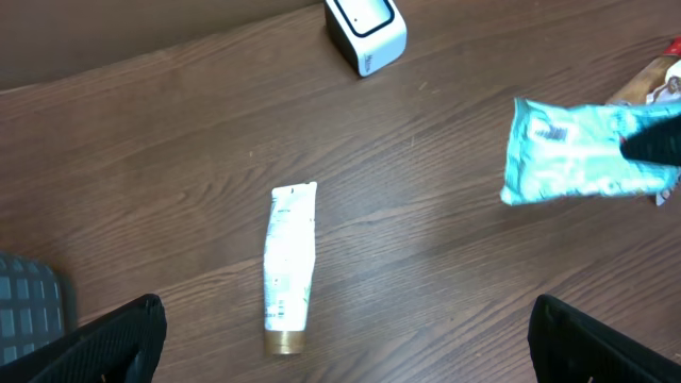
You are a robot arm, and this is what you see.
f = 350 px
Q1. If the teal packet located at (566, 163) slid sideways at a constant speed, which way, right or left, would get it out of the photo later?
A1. left

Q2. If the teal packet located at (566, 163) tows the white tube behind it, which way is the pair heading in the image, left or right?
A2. right

